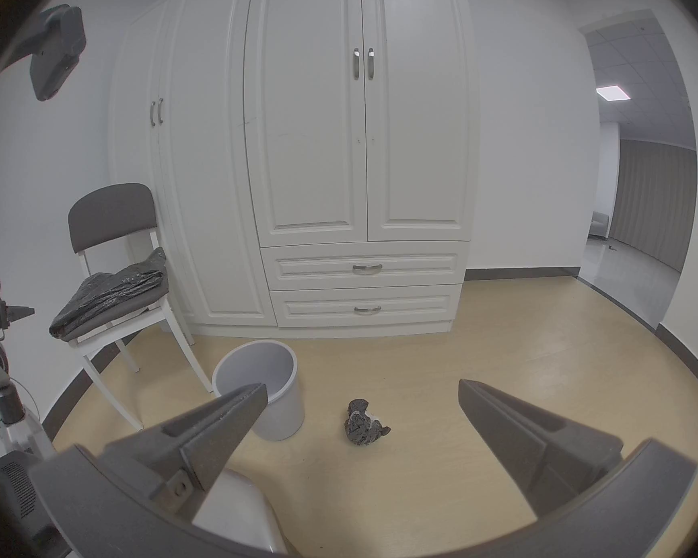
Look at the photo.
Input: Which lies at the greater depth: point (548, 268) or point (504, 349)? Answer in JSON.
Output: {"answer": "point (548, 268)"}
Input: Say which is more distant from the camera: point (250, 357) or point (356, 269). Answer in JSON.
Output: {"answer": "point (356, 269)"}
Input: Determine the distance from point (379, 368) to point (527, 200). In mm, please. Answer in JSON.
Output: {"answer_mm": 1477}
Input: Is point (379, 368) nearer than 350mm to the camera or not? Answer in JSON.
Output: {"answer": false}
